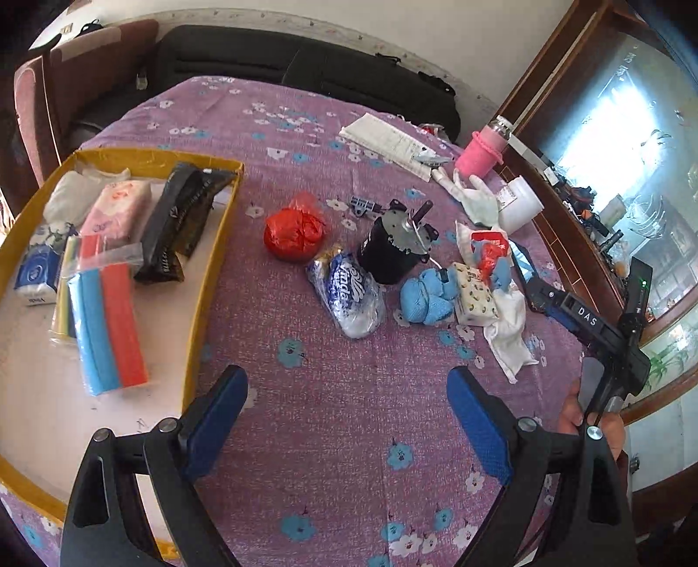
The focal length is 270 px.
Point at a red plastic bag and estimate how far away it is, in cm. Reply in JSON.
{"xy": [294, 233], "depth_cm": 21.9}
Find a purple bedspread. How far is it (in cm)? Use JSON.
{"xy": [347, 461], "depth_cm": 16.3}
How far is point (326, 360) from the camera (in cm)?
20.2
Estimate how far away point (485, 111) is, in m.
1.396
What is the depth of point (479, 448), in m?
0.075
